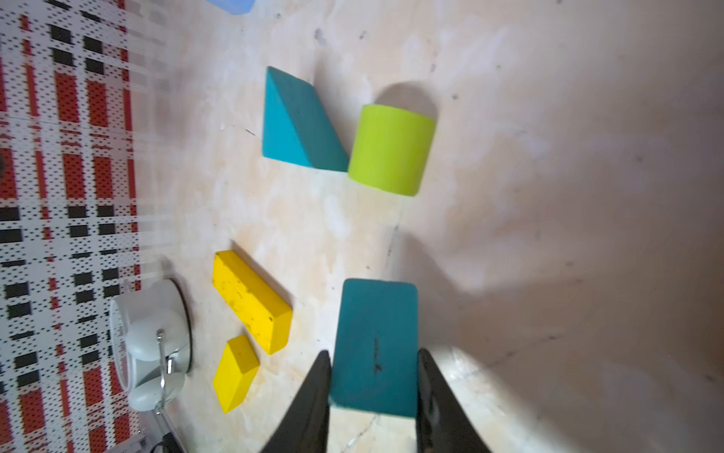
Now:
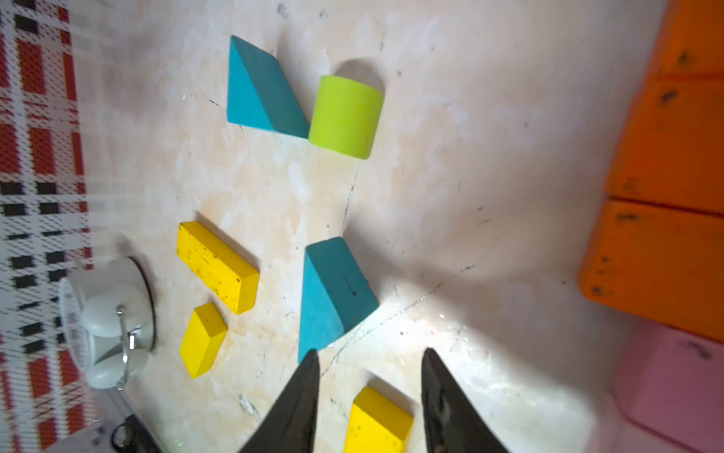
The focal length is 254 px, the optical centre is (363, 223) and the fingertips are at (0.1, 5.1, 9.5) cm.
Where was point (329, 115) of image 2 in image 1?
[371, 149]
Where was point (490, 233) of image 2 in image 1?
[584, 296]
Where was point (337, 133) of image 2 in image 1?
[380, 169]
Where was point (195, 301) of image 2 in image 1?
[229, 331]
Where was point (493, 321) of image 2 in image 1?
[592, 413]
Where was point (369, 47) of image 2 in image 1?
[418, 69]
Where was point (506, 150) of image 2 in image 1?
[607, 191]
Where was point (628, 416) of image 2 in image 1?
out of view
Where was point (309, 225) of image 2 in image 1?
[347, 265]
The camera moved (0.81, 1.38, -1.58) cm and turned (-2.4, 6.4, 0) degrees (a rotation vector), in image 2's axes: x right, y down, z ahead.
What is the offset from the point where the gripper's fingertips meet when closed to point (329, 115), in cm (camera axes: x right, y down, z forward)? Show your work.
In image 1: (371, 149)
Lens distortion: small, but non-square pixels can throw off triangulation
Depth by eye ≈ 11.6 cm
Right of the camera ≈ -1.6 cm
Down from the camera ≈ -4.6 cm
From the fingertips = (right, down, depth) − fingertips = (-1.6, -4.6, 11.6) − (0.1, 5.1, 9.5) = (-1.7, -9.7, 2.1) cm
Would closing now pinch that exact spot? no
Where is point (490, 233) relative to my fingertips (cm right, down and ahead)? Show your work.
In image 1: (584, 296)
Lens distortion: small
Corrected for the turn = (584, 296) rotated by (2.4, -6.4, 0) degrees = (536, 279)
Disparity in x = 536 − 490 = 46 px
Pixels from centre = 536 − 363 = 173 px
Depth = (focal length × move right − pixels from centre × move ahead) / disparity = (254 × 0.81 − 173 × (-1.58)) / 46 = (205.74 − (-273.34)) / 46 = 479.08 / 46 = 10.4 cm
Right of the camera = (x − centre x) × depth / focal length = (490 − 363) × 10.4 / 254 = 5.2 cm
Down from the camera = (y − centre y) × depth / focal length = (233 − 223) × 10.4 / 254 = 0.4 cm
From the fingertips = (right, down, depth) − fingertips = (5.2, 0.4, 10.4) − (0.1, 5.1, 9.5) = (5.1, -4.7, 0.9) cm
Would closing now pinch that exact spot? no
